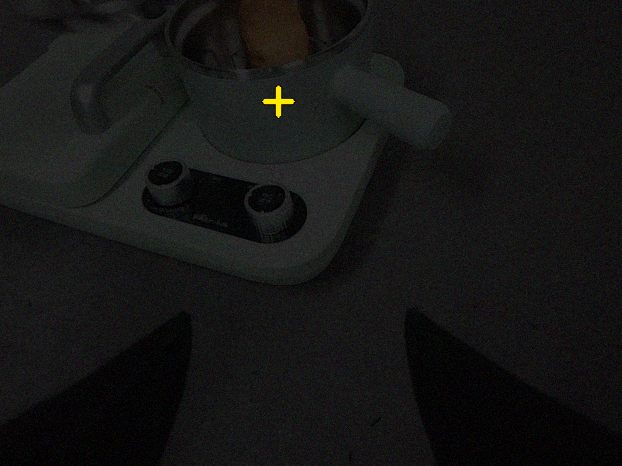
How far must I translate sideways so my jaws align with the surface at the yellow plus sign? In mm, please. left: 12
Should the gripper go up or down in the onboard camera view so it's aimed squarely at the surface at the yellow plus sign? up
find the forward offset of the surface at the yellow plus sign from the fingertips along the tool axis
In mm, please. 228
